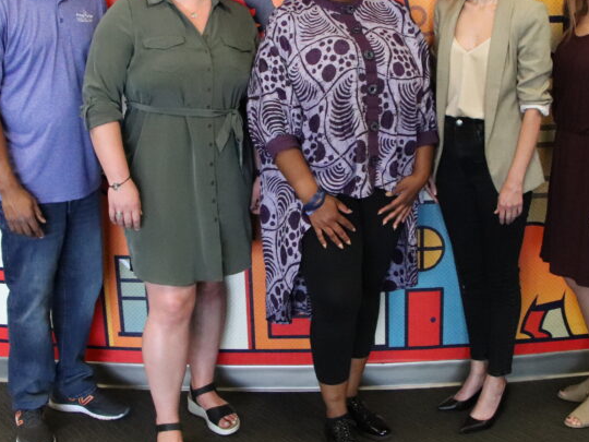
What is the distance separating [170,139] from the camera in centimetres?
237

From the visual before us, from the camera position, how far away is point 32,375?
276 cm

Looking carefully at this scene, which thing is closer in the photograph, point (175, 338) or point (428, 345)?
point (175, 338)

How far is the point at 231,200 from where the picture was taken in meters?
2.49

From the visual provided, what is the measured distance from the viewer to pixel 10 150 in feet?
8.37

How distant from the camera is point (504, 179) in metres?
2.49

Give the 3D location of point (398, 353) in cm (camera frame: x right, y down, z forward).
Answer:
(40, 50, 308)

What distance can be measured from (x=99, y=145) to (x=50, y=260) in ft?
1.80

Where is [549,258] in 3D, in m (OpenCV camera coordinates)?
(0.86, 0.12, 2.72)

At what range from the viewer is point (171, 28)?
7.65ft

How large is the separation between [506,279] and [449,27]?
2.75ft

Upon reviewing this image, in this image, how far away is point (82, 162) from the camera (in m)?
2.61

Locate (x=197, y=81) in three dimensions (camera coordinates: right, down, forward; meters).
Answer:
(-0.28, -0.41, 2.35)

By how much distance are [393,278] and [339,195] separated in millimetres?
393

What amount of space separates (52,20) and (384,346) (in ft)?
5.47

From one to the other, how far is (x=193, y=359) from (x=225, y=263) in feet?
1.57

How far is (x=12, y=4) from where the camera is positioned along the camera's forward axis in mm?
2432

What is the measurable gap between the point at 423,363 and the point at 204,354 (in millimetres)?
845

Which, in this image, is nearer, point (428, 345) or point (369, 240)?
point (369, 240)

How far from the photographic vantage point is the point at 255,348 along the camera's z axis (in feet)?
10.1
